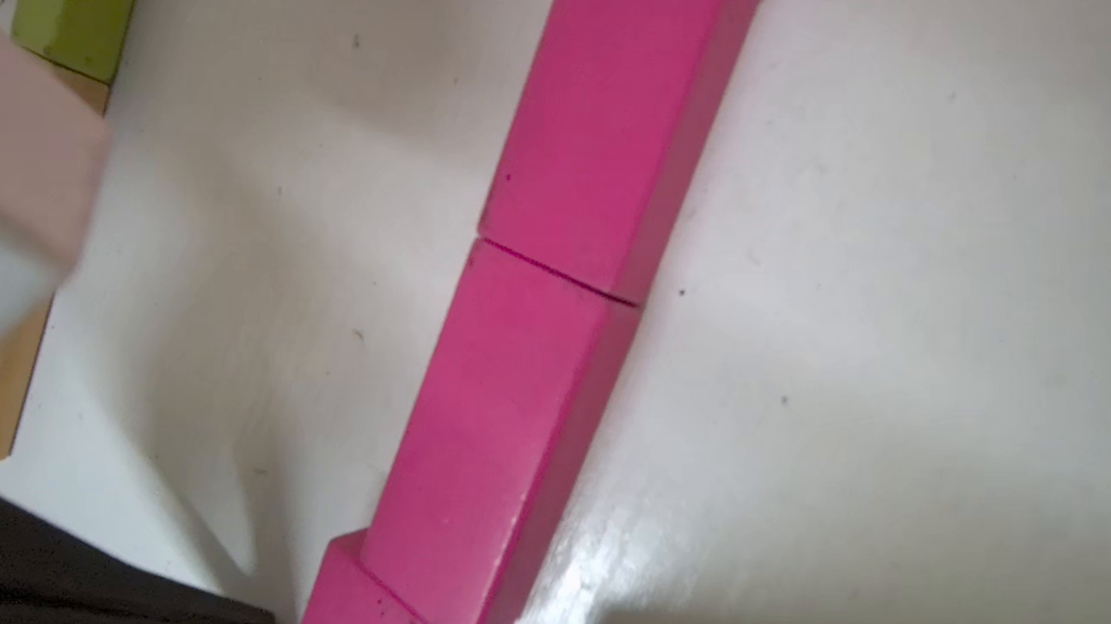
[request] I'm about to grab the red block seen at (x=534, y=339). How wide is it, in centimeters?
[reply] Approximately 3.0 centimeters.
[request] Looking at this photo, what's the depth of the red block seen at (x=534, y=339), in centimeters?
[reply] Around 9.1 centimeters.
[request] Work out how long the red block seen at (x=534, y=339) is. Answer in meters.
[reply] Roughly 0.060 meters at its longest.
